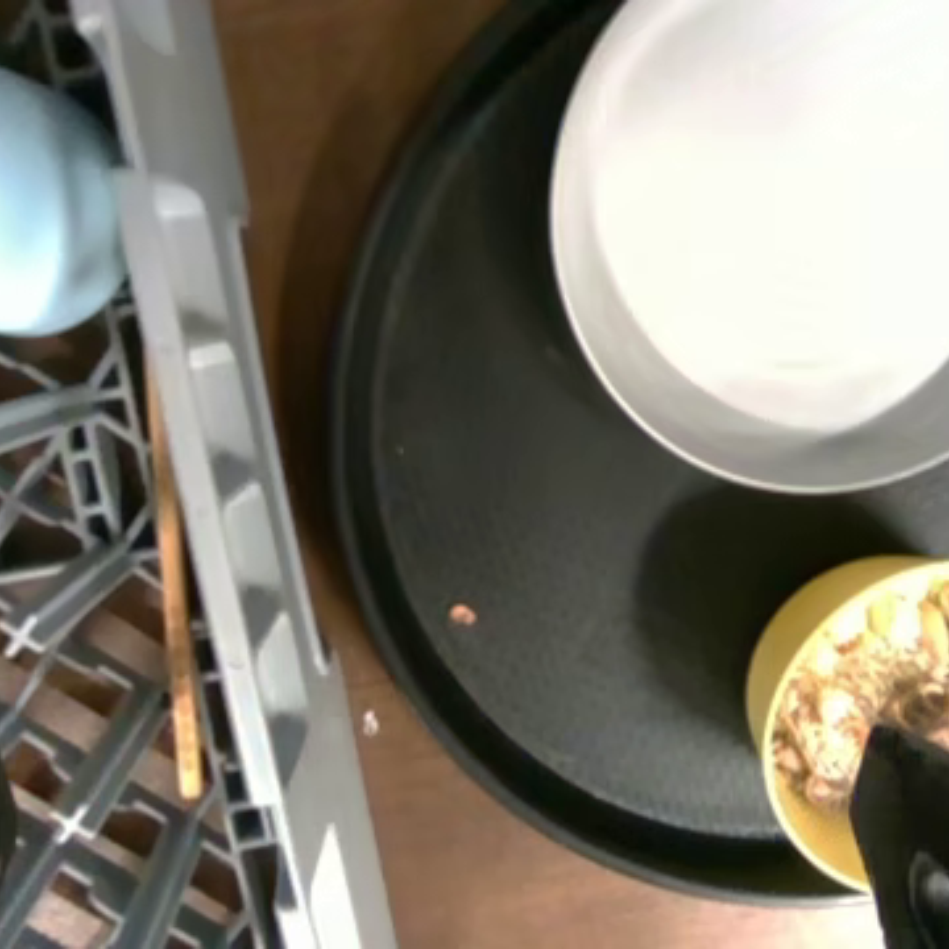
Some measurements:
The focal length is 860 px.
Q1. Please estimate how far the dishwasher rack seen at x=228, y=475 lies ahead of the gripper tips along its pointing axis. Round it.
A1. About 5 inches

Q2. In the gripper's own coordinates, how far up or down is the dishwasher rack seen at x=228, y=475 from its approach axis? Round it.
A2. Down 1 inch

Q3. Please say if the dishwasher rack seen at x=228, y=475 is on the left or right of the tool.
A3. Left

